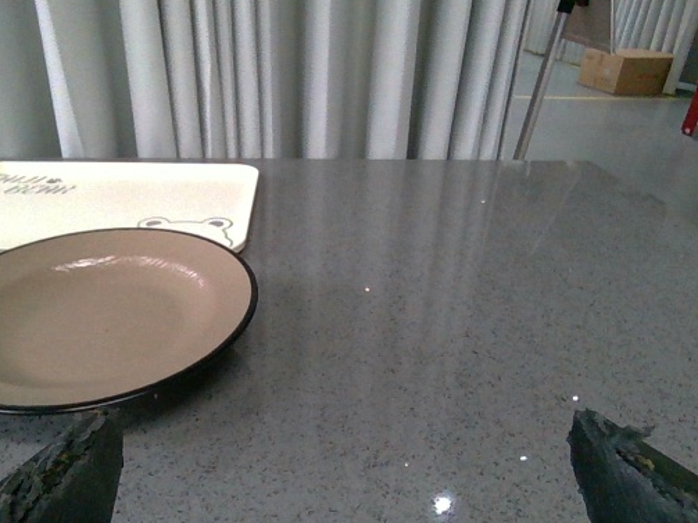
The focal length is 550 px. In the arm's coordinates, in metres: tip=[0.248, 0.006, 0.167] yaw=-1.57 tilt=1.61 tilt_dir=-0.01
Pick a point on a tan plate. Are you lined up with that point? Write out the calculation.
Tan plate: at (79, 314)
Spot straight below the gripper: below the picture
Offset right in the picture ≈ -0.165 m
Offset up in the picture ≈ 0.276 m
Picture right, in the arm's axes = (cos(yaw), sin(yaw)) = (cos(-1.57), sin(-1.57)) = (0.001, -1.000)
Picture up, in the arm's axes = (-sin(yaw), cos(yaw)) = (1.000, 0.001)
Move = offset right × picture right + offset up × picture up = -0.165 × (0.001, -1.000) + 0.276 × (1.000, 0.001) = (0.276, 0.165) m
New position = tip + move = (0.248, 0.006) + (0.276, 0.165) = (0.524, 0.171) m
Length of the move = √(0.276² + 0.165²) = 0.322 m
Lined up (within 0.02 m)? 0.322 ≥ 0.02, so no
